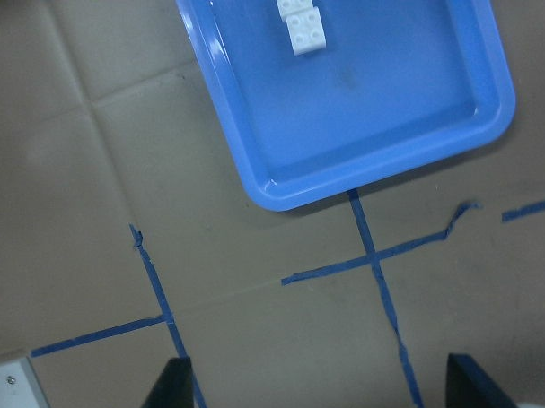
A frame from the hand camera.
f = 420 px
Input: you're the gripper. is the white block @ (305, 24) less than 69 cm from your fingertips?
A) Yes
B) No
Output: A)
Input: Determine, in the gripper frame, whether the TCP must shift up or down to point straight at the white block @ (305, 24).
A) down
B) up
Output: B)
